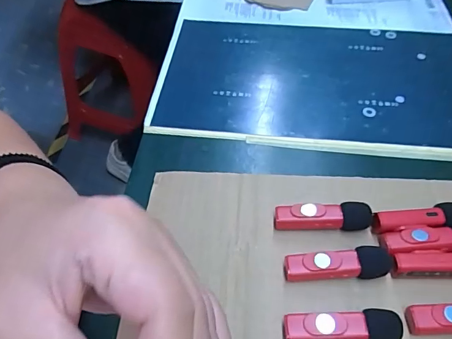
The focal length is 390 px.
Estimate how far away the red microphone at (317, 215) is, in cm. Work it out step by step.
Edge pixels: (273, 216), (372, 216)
Real size parallel to the image plane ≈ 6.9 cm
Apparent size = 372 - 273 = 99 px
Distance = focal length * real size / apparent size = 390 * 6.9 / 99 = 27.2 cm
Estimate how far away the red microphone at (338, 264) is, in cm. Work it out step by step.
Edge pixels: (283, 265), (393, 261)
Real size parallel to the image plane ≈ 7.0 cm
Apparent size = sqrt((393 - 283)^2 + (265 - 261)^2) = 110 px
Distance = focal length * real size / apparent size = 390 * 7.0 / 110 = 24.8 cm
